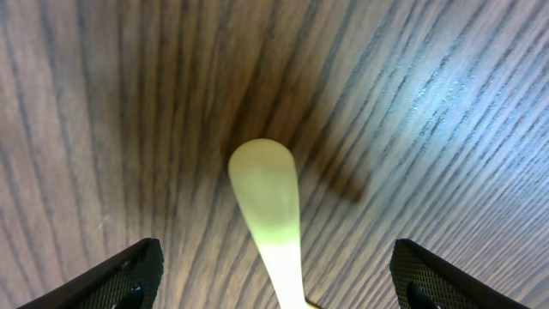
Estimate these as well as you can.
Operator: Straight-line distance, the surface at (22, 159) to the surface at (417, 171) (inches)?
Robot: 5.5 in
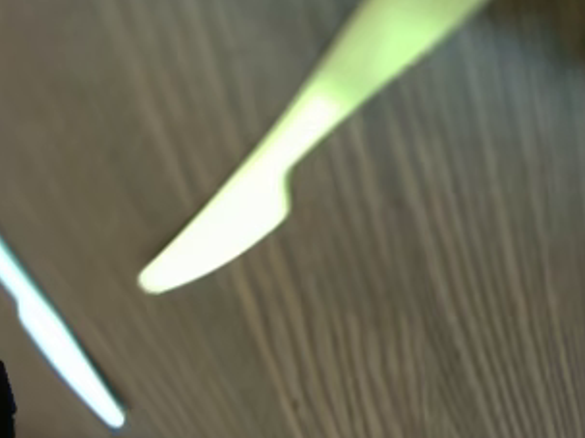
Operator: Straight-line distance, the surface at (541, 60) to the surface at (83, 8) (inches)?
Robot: 5.2 in
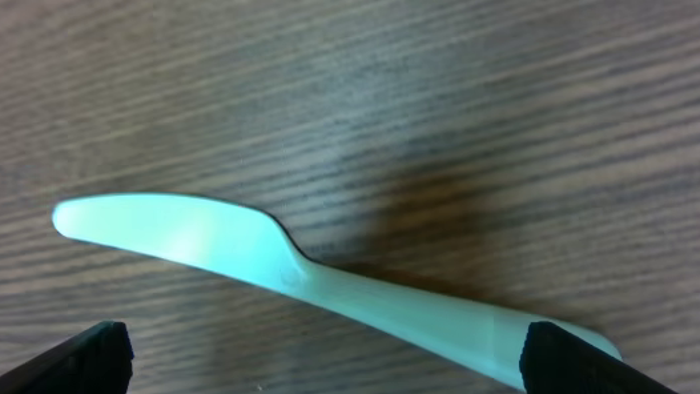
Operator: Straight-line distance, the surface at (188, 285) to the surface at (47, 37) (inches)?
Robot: 3.9 in
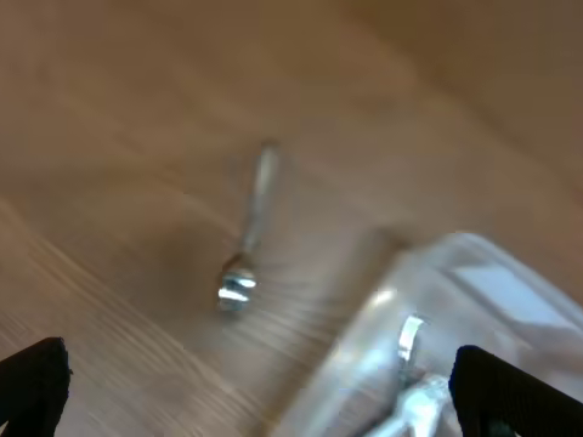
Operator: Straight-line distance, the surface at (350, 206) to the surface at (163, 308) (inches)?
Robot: 8.3 in
